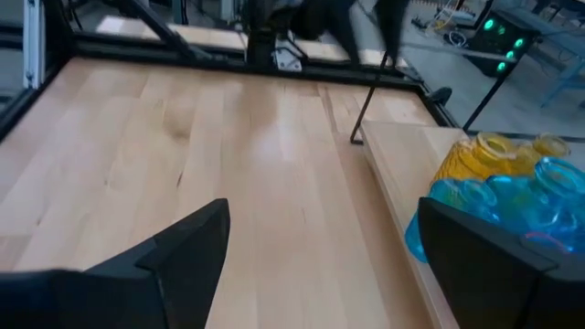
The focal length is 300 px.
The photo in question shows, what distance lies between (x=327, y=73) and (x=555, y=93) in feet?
10.674

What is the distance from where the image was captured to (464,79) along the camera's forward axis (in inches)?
110.61

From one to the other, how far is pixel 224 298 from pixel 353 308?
139 millimetres

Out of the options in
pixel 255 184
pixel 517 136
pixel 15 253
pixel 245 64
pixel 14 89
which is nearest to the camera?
pixel 15 253

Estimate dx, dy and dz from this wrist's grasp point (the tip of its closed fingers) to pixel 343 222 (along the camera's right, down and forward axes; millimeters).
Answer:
(57, 58, 290)

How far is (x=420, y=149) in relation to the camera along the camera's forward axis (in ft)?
1.540

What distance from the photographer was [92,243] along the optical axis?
31.9 centimetres

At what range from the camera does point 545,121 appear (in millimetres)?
2514

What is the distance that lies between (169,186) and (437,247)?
360 millimetres

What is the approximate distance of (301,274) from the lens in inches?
13.33

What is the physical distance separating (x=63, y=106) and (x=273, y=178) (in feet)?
1.129

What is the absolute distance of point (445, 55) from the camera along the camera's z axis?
10.469 feet

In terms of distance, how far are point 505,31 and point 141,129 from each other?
3.544m

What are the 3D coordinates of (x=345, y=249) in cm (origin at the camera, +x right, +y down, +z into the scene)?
(6.5, 10.6, 37.0)

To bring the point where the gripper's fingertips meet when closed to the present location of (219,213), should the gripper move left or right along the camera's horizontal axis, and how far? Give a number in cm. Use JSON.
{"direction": "left", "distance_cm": 3.3}

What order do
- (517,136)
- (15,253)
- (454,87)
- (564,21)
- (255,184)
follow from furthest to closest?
(564,21)
(454,87)
(517,136)
(255,184)
(15,253)

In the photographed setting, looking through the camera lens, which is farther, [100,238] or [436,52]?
[436,52]

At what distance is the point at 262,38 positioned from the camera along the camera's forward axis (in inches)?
22.67

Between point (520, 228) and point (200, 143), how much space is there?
402 millimetres

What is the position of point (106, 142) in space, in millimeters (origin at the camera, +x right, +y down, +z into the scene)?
(-264, -33, 420)

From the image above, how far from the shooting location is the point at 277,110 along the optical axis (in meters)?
0.546

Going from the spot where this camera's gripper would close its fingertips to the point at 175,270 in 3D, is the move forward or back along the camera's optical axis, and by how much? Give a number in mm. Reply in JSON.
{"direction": "back", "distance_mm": 43}

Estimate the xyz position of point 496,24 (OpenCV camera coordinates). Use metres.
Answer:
(2.028, -1.398, 2.931)

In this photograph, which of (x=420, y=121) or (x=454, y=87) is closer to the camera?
(x=420, y=121)

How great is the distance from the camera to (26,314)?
3.7 cm

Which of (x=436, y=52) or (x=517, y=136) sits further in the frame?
(x=436, y=52)

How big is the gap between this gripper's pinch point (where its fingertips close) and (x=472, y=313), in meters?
0.053
